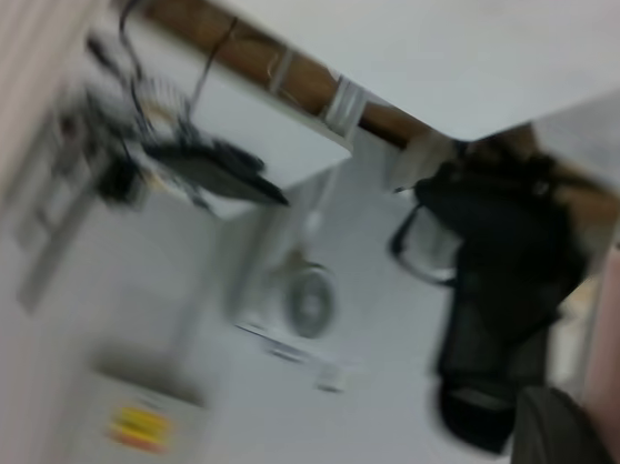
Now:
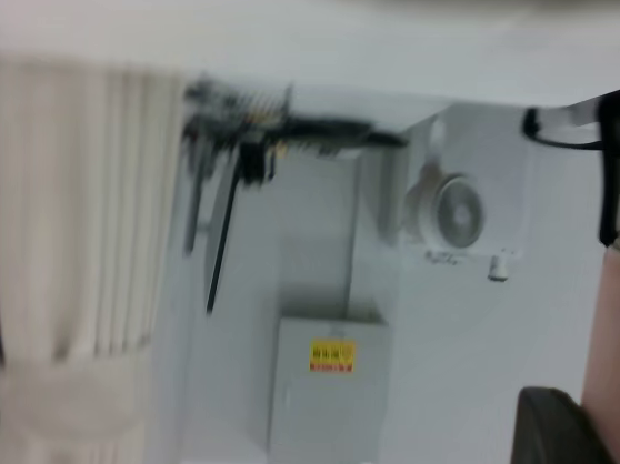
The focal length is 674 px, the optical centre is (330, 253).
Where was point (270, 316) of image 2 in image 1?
[83, 368]
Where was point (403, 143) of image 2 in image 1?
[283, 203]
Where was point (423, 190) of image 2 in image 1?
[282, 271]
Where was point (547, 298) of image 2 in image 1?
[369, 416]
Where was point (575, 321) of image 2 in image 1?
[388, 446]
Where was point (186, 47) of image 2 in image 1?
out of view
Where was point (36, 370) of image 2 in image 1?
out of view
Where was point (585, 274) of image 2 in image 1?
[408, 402]
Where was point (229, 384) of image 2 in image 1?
[11, 433]
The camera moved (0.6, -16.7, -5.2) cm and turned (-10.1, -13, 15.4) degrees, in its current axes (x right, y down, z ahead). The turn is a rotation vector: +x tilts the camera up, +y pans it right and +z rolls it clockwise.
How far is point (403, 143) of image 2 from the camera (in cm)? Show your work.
Match in image 1: (283, 203)
Lens distortion: small
Corrected for the turn = (283, 203) rotated by (10.1, 13, -15.4) degrees = (408, 75)
Disparity in y = 75 - 143 = -68 px
Pixels from centre = 75 - 253 = -178 px
Depth = (focal length * move down - pixels from centre * move ahead) / disparity = (674 * (-16.7) - (-178) * (-5.2)) / (-68) = (-11255.8 - 925.6) / (-68) = -12181.4 / (-68) = 179.1 cm
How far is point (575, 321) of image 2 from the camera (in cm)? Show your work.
Match in image 1: (388, 446)
Lens distortion: small
Corrected for the turn = (388, 446) rotated by (10.1, 13, -15.4) degrees = (577, 287)
Disparity in y = 287 - 321 = -34 px
Pixels from centre = 287 - 253 = 34 px
Depth = (focal length * move down - pixels from centre * move ahead) / disparity = (674 * (-16.7) - 34 * (-5.2)) / (-34) = (-11255.8 - (-176.8)) / (-34) = -11079 / (-34) = 325.9 cm
